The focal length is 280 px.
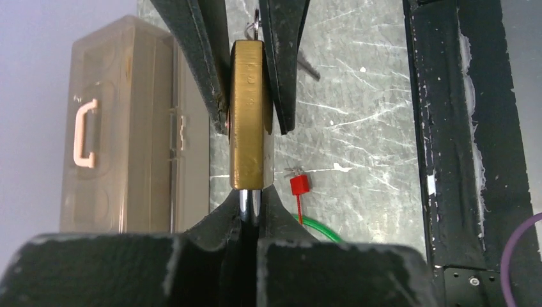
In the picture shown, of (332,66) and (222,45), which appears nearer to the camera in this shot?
(222,45)

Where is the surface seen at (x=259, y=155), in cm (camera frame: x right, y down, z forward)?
(-0.3, 0.0, 8.3)

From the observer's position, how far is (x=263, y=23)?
0.075 m

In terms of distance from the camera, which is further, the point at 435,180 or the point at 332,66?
the point at 332,66

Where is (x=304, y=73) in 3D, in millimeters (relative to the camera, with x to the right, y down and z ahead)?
(67, -160, 538)

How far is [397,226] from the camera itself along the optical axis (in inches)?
17.11

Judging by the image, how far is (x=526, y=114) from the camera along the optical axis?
37.1 centimetres

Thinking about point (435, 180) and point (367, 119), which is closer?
point (435, 180)

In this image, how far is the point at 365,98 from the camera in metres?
0.478

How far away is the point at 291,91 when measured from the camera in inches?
3.62

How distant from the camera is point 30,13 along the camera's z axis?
0.592m

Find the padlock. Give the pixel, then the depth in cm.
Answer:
[251,115], 8.2 cm

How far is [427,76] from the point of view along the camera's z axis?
43.3 centimetres

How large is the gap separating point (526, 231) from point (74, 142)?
2.382ft

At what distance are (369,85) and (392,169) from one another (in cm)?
15.0

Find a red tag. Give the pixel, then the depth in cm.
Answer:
(299, 184), 49.4 cm

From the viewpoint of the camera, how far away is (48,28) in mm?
619

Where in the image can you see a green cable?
[320, 229]

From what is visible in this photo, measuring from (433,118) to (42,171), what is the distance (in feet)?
2.517

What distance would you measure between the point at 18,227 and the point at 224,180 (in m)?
0.420
